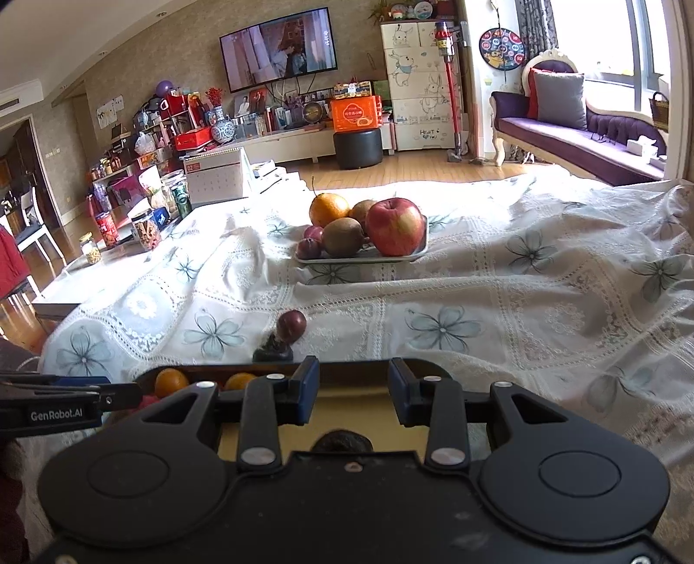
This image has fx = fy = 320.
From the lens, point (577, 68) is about 1.46 meters away.
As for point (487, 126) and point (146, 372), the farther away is point (487, 126).
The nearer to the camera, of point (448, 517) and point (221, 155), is point (448, 517).
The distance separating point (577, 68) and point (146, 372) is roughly 2.64 meters.
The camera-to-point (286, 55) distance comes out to 2.67 meters.
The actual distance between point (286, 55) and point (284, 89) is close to 0.39 meters.
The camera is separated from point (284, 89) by 2.97 meters.
